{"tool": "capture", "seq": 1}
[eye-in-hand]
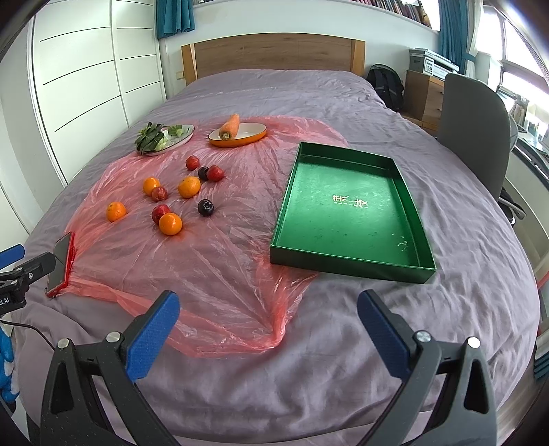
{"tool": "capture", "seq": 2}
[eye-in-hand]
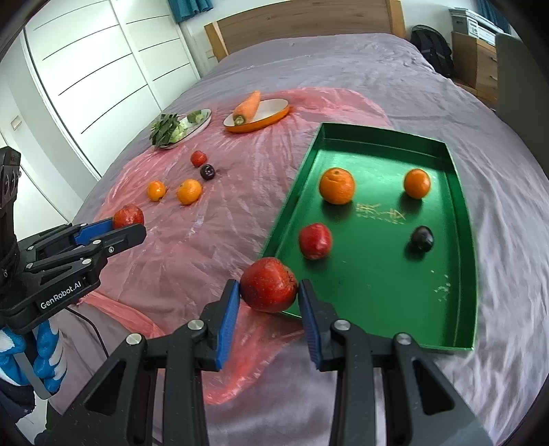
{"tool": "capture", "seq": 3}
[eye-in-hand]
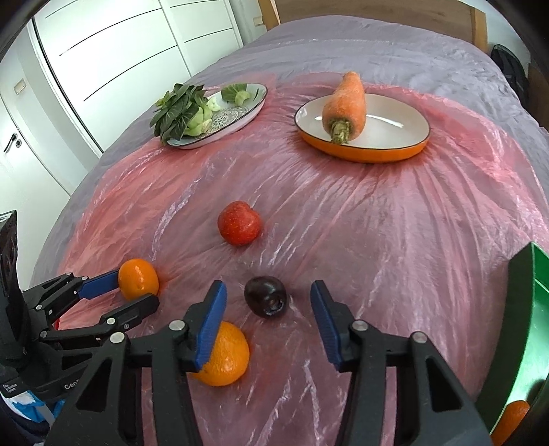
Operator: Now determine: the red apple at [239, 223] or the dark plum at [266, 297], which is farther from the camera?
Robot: red apple
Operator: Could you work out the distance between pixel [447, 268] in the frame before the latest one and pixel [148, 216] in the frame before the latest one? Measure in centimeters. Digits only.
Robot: 46.0
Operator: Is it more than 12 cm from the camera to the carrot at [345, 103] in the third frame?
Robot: yes
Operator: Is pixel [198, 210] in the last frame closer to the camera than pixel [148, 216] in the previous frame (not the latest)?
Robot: yes
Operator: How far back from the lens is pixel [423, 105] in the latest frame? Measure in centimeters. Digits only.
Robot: 19.5
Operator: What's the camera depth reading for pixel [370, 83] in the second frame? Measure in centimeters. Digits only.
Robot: 48.6
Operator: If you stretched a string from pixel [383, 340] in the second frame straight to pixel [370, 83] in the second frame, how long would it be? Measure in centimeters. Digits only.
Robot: 70.9
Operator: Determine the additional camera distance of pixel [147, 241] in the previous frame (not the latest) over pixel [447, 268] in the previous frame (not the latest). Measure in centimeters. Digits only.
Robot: 14.2
